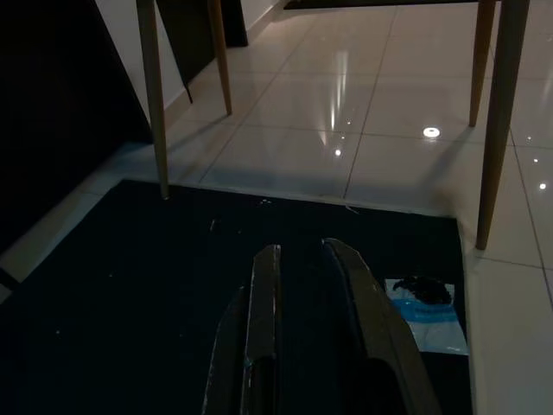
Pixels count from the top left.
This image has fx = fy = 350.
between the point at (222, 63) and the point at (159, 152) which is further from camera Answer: the point at (222, 63)
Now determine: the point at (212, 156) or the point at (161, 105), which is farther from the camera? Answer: the point at (212, 156)
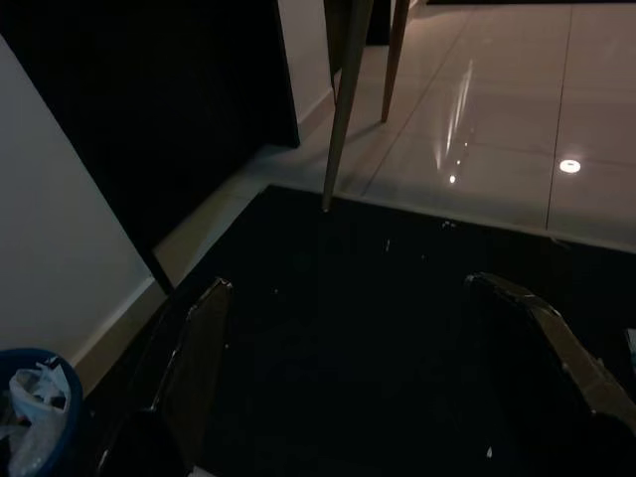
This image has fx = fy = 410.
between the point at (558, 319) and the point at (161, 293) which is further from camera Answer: the point at (161, 293)
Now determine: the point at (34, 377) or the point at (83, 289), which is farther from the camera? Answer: the point at (83, 289)
